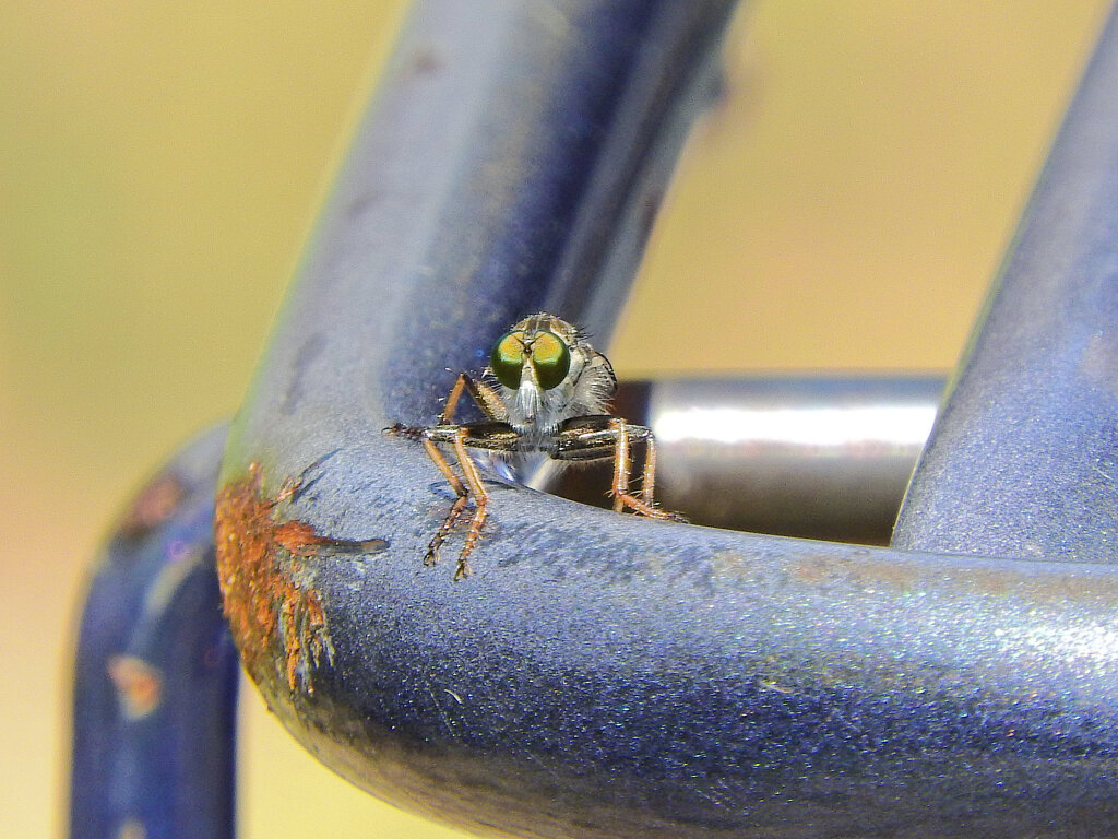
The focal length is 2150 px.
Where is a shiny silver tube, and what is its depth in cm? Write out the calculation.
Location: (780, 450)
Endpoints: (551, 486), (920, 450)
Size in pixels = √((920 - 551)² + (486 - 450)²) = 371 px
True size ≈ 1.3 cm
Distance from the camera = focal length · true size / size in pixels = 2150 · 1.3 / 371 = 7.5 cm
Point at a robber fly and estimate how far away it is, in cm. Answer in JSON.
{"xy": [536, 420], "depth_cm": 8.2}
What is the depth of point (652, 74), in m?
0.077
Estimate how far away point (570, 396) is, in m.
0.086
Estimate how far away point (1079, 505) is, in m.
0.062
